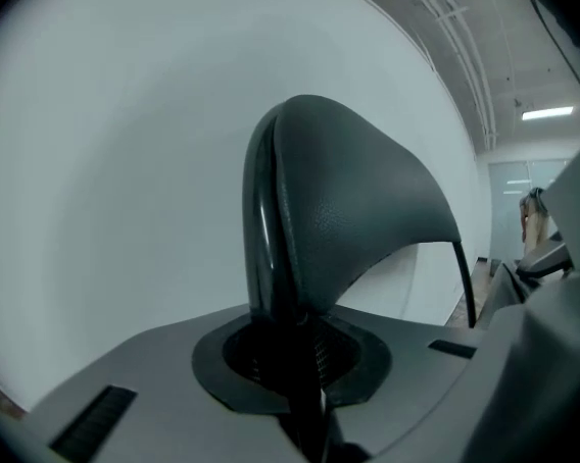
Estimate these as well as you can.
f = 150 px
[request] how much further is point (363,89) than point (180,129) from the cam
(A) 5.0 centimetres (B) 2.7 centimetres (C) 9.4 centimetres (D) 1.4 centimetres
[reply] C
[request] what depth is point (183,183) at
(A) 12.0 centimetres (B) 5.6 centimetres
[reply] A
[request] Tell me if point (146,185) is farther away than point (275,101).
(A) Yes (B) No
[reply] B
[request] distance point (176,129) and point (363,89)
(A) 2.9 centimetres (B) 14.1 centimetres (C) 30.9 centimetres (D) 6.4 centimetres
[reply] C
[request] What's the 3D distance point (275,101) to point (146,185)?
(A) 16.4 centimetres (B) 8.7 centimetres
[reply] A
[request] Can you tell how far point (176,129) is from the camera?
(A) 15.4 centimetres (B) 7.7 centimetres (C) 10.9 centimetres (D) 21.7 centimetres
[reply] C
